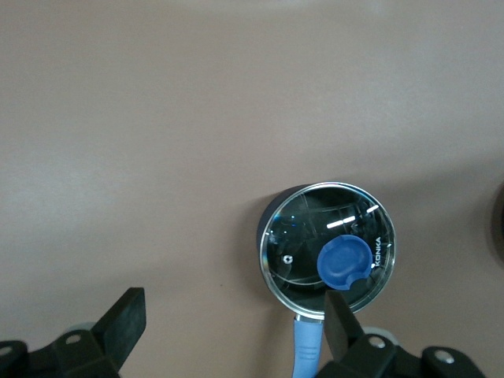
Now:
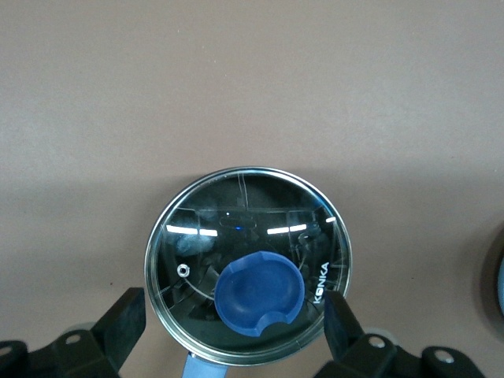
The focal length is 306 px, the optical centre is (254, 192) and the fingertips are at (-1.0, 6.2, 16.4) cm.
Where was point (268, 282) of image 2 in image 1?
[348, 254]
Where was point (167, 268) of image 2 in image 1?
[275, 261]
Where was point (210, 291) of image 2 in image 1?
[308, 270]
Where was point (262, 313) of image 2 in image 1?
[348, 274]
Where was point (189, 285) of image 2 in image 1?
[293, 268]
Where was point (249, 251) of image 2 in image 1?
[331, 237]
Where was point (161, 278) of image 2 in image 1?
[270, 268]
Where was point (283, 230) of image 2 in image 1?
[339, 223]
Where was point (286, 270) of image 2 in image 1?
[358, 244]
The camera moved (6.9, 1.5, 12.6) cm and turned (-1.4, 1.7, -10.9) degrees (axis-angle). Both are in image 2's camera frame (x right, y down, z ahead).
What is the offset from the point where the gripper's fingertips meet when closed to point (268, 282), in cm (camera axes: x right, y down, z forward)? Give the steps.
Match in image 1: (348, 254)
Lens distortion: small
With the camera's turn undone = (348, 254) rotated by (1.4, -1.7, 10.9) degrees = (325, 261)
Shift in x = 325 - 268 = 57 px
Pixels from centre = 325 - 254 = 71 px
Depth = (focal length * move right - pixels from centre * move ahead) / shift = (306 * 6.9 - 71 * 12.6) / 57 = (2111.4 - 894.6) / 57 = 1216.8 / 57 = 21.3 cm
Right of the camera = (x - centre x) * depth / focal length = (268 - 254) * 21.3 / 306 = 1.0 cm
Down from the camera = (y - centre y) * depth / focal length = (282 - 192) * 21.3 / 306 = 6.3 cm
From the fingertips = (right, down, depth) - fingertips = (1.0, 6.3, 21.3) - (-1.0, 6.2, 16.4) = (2.0, 0.1, 4.9) cm
Would closing now pinch that exact spot? no
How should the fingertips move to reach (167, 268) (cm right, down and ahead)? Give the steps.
Match in image 1: (275, 261)
Lens distortion: small
With the camera's turn undone = (275, 261) rotated by (1.4, -1.7, 10.9) degrees = (253, 255)
Shift in x = 253 - 167 = 86 px
Pixels from centre = 253 - 254 = -1 px
Depth = (focal length * move right - pixels from centre * move ahead) / shift = (306 * 6.9 - (-1) * 12.6) / 86 = (2111.4 - (-12.6)) / 86 = 2124 / 86 = 24.7 cm
Right of the camera = (x - centre x) * depth / focal length = (167 - 254) * 24.7 / 306 = -7.0 cm
Down from the camera = (y - centre y) * depth / focal length = (268 - 192) * 24.7 / 306 = 6.1 cm
From the fingertips = (right, down, depth) - fingertips = (-7.0, 6.1, 24.7) - (-1.0, 6.2, 16.4) = (-6.0, -0.1, 8.3) cm
Would closing now pinch that exact spot? no
